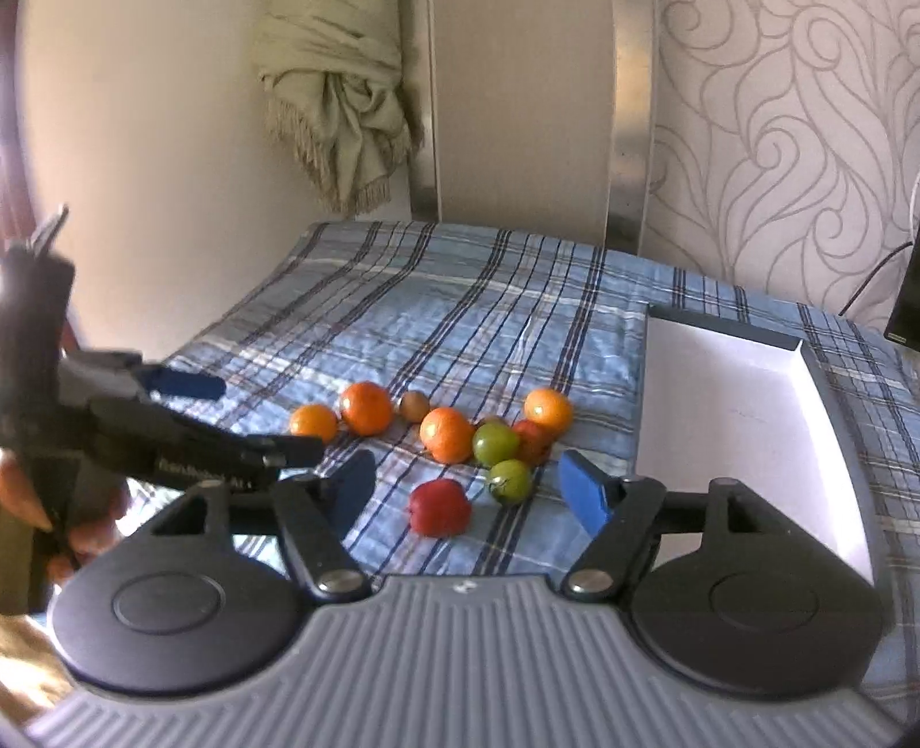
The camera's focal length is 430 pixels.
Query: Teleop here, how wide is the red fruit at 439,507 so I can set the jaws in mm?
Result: About 34 mm
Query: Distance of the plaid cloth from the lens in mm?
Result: About 445 mm
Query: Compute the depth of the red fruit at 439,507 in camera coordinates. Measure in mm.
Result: About 220 mm
